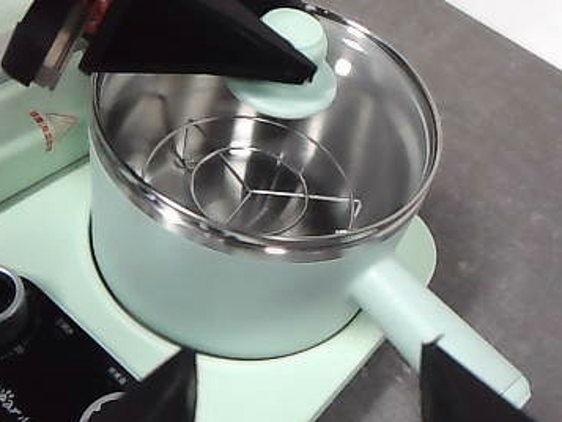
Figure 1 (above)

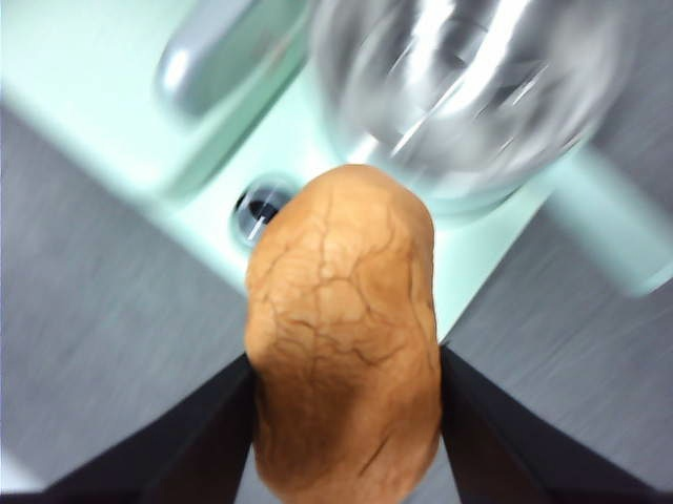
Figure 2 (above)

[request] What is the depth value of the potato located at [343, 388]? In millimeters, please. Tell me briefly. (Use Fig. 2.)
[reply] The depth of the potato located at [343, 388] is 105 mm.
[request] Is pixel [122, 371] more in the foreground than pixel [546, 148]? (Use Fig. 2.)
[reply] Nope.
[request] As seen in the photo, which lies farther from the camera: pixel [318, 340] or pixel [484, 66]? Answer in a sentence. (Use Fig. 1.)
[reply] Seen from the camera, of pixel [318, 340] and pixel [484, 66] the further one is pixel [484, 66].
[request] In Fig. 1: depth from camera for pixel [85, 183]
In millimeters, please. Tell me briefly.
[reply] The photo places pixel [85, 183] at a depth of 380 mm.
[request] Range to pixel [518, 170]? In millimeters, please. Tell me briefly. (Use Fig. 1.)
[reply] Pixel [518, 170] sits 547 mm from the camera.
